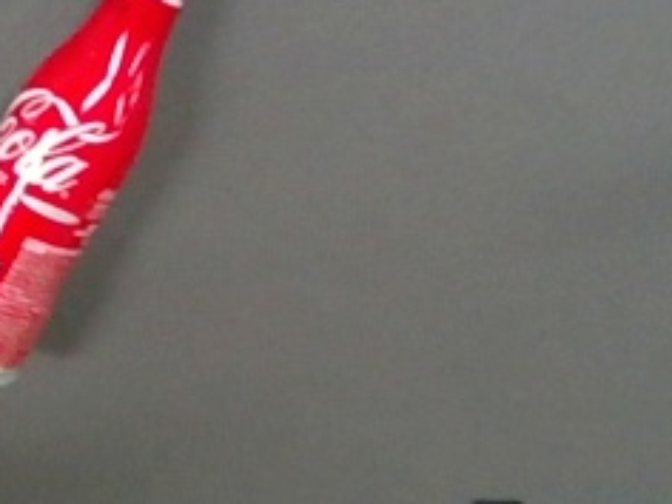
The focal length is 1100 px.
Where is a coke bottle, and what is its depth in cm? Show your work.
Location: (52, 177)
Endpoints: (1, 126), (118, 189)
Apparent size = √((118 − 1)² + (189 − 126)²) = 133 px
Physical size ≈ 5.0 cm
Depth = focal length × physical size / apparent size = 1100 × 5.0 / 133 = 41.4 cm
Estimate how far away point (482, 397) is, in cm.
48.6
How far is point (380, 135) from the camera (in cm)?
46.1
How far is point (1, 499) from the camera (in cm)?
48.0
